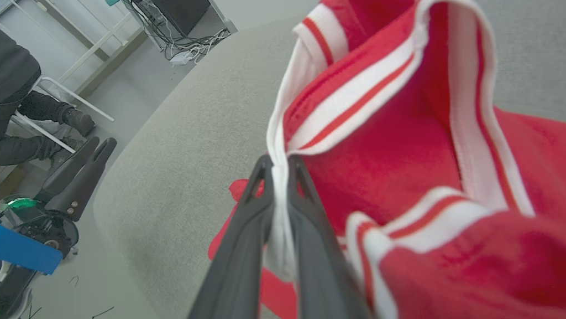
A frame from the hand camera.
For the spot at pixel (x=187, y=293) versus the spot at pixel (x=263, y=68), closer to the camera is the spot at pixel (x=187, y=293).
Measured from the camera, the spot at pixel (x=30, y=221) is 21.4 centimetres away.
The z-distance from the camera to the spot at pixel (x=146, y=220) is 33.7 centimetres.
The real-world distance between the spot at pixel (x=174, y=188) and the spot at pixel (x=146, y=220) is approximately 5.2 centimetres.
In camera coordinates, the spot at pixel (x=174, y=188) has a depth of 33.9 centimetres.
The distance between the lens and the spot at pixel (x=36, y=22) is 232.7 centimetres.
